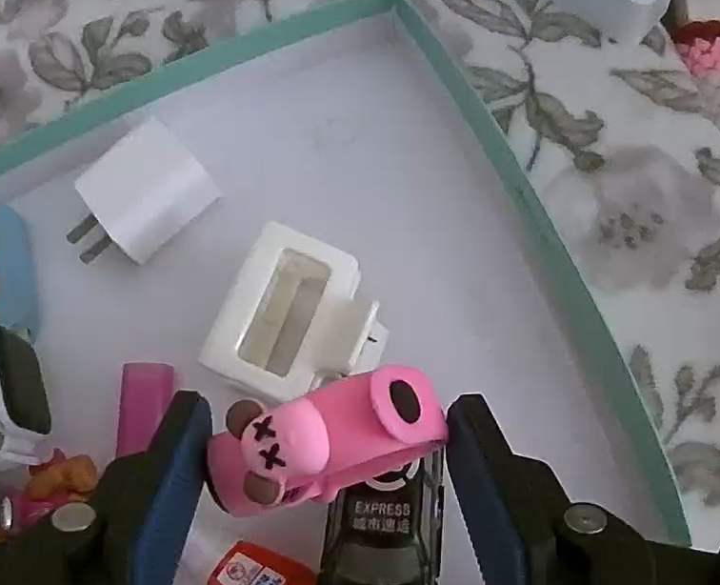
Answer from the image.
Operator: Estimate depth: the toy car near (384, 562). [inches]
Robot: 5.5 in.
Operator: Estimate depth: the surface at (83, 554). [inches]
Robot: 2.7 in.
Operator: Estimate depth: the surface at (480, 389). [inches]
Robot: 7.4 in.
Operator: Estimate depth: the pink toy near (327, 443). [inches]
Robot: 3.9 in.
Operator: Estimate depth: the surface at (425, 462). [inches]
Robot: 6.1 in.
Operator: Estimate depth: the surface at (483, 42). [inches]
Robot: 9.4 in.
